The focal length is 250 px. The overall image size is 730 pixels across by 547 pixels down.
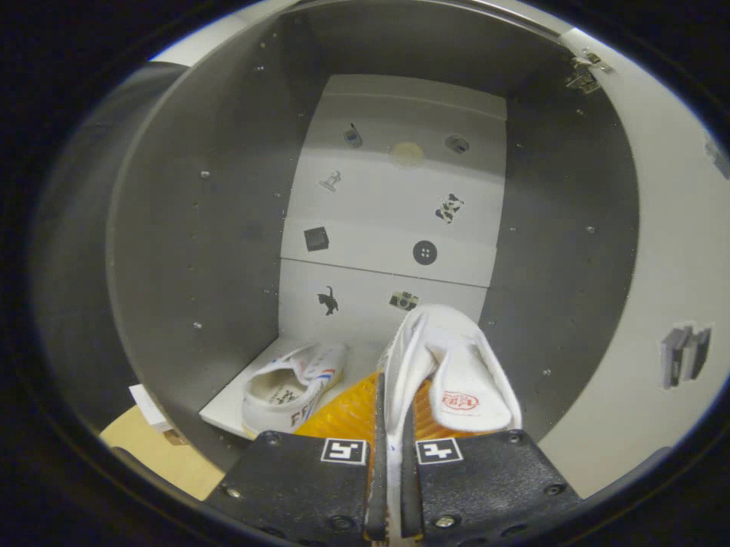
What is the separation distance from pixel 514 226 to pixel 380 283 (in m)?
0.229

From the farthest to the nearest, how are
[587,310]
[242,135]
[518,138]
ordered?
[518,138], [242,135], [587,310]

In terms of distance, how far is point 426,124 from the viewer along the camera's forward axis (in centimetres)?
35.6

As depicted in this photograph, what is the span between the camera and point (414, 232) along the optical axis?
0.377 metres

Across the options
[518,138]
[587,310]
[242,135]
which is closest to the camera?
[587,310]

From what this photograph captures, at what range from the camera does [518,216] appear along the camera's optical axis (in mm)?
297

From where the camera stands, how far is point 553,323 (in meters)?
0.187

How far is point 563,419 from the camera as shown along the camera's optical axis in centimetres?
12.2

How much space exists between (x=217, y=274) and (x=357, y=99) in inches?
16.53

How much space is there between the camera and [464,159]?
356 mm

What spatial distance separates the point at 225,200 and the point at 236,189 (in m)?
0.025

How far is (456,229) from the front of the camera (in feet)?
1.214

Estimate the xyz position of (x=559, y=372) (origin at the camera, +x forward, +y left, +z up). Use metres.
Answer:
(0.155, -0.172, -0.101)

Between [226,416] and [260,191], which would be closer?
[226,416]

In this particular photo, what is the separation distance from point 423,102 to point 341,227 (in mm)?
320

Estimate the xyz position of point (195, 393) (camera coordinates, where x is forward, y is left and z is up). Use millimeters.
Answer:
(182, 180, -137)

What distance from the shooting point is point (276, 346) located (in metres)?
0.384

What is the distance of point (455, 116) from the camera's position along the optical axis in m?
0.347

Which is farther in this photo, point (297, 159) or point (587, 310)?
point (297, 159)

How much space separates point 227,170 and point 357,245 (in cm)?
23.4

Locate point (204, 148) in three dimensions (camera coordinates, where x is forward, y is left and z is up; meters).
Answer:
(0.159, 0.147, 0.129)

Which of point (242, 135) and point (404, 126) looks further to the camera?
point (404, 126)

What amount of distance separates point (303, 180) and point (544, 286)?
392 mm
